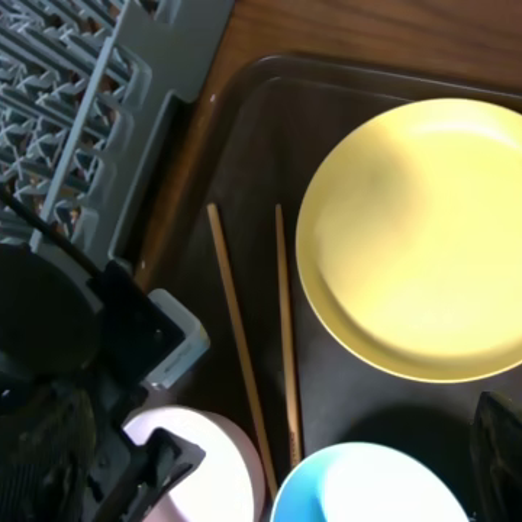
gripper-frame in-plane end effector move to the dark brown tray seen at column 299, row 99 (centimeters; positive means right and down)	[+2, -3]
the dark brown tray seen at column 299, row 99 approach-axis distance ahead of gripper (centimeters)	33
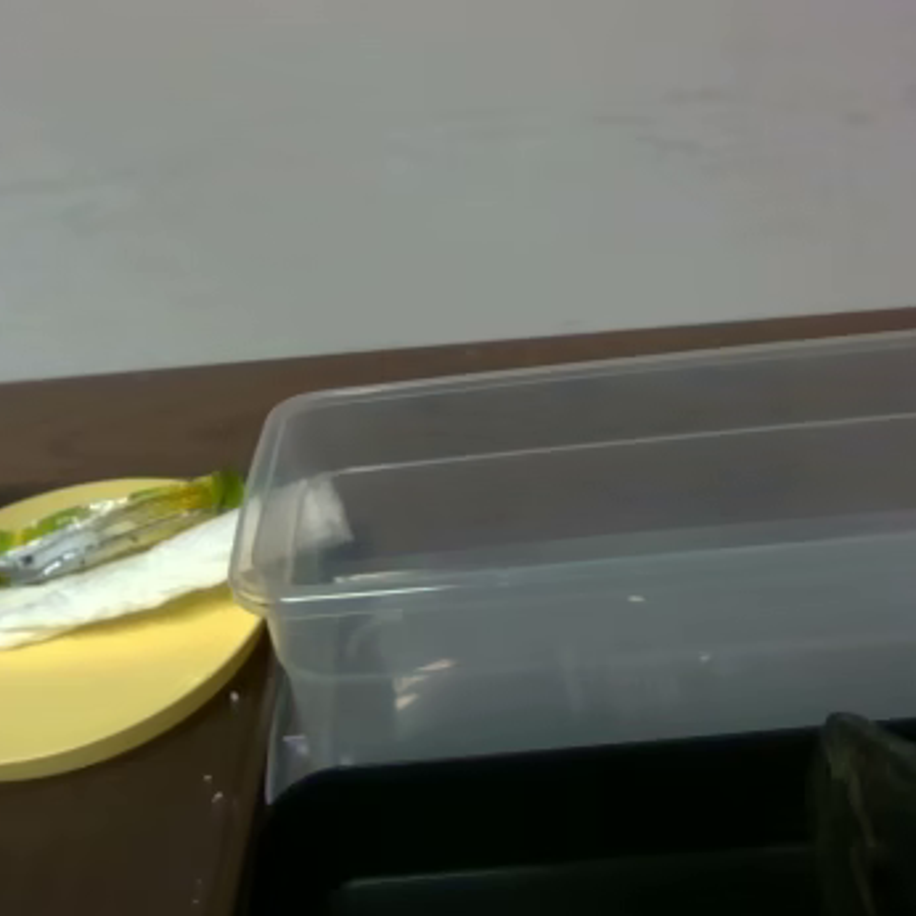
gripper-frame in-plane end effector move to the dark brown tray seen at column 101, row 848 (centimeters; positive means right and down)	[-9, +16]
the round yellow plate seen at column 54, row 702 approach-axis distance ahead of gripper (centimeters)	20
